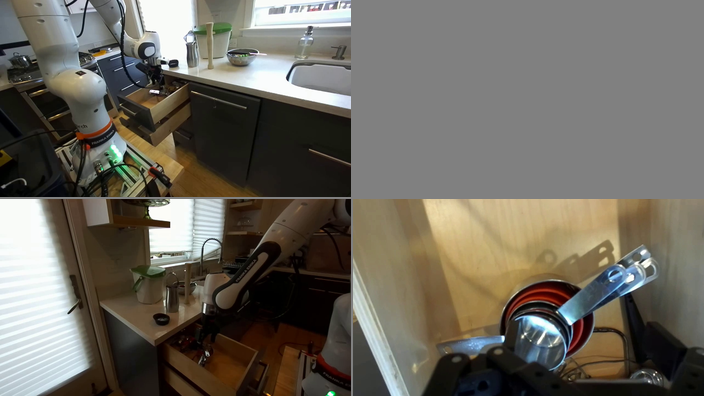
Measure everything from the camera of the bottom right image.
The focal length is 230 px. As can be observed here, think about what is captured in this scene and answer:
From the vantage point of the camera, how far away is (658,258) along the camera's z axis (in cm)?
23.4

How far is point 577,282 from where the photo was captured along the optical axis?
0.831 ft

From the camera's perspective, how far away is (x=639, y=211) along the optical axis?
0.236m

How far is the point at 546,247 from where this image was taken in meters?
0.241

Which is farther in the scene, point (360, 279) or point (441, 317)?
point (441, 317)

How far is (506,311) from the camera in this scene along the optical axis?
0.207 metres

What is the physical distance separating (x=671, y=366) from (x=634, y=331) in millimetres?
145

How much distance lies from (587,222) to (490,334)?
0.160 meters

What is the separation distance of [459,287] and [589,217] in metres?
0.152

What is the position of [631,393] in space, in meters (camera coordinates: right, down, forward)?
(0.040, 0.037, 0.087)

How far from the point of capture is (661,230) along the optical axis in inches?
8.81

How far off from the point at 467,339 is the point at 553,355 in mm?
82

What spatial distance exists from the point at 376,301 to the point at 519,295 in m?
0.104

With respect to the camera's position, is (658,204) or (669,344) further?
(658,204)

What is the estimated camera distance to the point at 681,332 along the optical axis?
0.216m

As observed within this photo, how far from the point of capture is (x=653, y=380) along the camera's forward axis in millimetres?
259

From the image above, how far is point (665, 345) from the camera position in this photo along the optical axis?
0.421 feet

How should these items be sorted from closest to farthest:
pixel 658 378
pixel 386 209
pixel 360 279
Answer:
pixel 360 279 → pixel 386 209 → pixel 658 378

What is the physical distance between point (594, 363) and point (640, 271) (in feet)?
0.530

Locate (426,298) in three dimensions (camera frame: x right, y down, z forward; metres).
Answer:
(-0.106, 0.001, 0.243)

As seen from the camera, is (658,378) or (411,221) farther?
(658,378)

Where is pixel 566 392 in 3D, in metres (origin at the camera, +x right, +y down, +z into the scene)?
(0.013, 0.033, 0.078)

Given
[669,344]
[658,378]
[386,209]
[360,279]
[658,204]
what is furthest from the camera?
[658,378]
